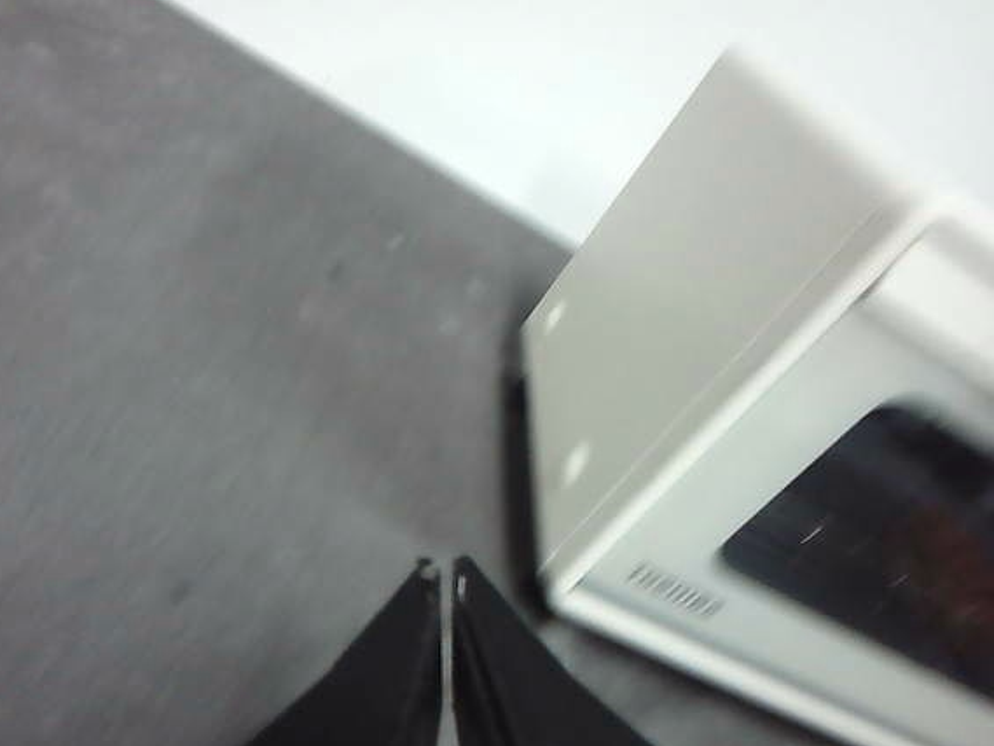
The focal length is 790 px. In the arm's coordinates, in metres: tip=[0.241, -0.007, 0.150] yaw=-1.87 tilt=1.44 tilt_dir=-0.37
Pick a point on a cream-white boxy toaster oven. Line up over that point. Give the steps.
Cream-white boxy toaster oven: pixel (759, 352)
Spot straight below the gripper: below the image
Offset right in the image ≈ 0.093 m
Offset up in the image ≈ 0.128 m
Image right, in the arm's axes = (cos(yaw), sin(yaw)) = (cos(-1.87), sin(-1.87)) = (-0.295, -0.956)
Image up, in the arm's axes = (-sin(yaw), cos(yaw)) = (0.956, -0.295)
Move = offset right × image right + offset up × image up = 0.093 × (-0.295, -0.956) + 0.128 × (0.956, -0.295) = (0.095, -0.127) m
Goal = tip + move = (0.241, -0.007) + (0.095, -0.127) = (0.336, -0.134) m
Distance to move = √(0.095² + (-0.127)²) = 0.159 m
Lined up to begin with (within 0.02 m)? 0.159 ≥ 0.02, so no
